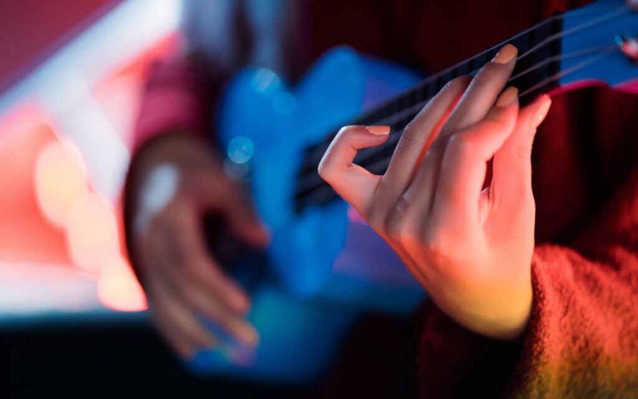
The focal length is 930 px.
What's the difference between how far pixel 340,56 is and how far the fretboard at 421,93 is from the camera? Measure in cm. No need to be exact. Tell me briefly. Along the optical axis, pixel 340,56 is offset behind the fretboard at 421,93 by 17 centimetres.
What's the difference between how far the ukulele body at 309,239 is and how far pixel 557,40 is from the camera? Measure in cm. No need to be exact. Tell me briefly. Along the optical axis, the ukulele body at 309,239 is offset behind pixel 557,40 by 26 centimetres.
How far is pixel 321,97 from me, looking through this camera? Measure in cm. No need to be exact. Tell me briefly. The distance from the camera to pixel 321,97 is 69 centimetres.
How far does pixel 295,5 lie from the point of view of this shot? Measure in cm. No need to be exact. Tell me briefly. Pixel 295,5 has a depth from the camera of 77 centimetres.
Q: distance between the fretboard at 421,93 and the ukulele body at 309,239? Measure in cm. No need to be exact. Tell me briefly. The estimated distance from the ukulele body at 309,239 to the fretboard at 421,93 is 22 centimetres.
what's the real distance pixel 295,5 to pixel 340,56
Measure in cm. No need to be exact. Tell me briefly. Measured in 3D, the distance from pixel 295,5 to pixel 340,56 is 12 centimetres.
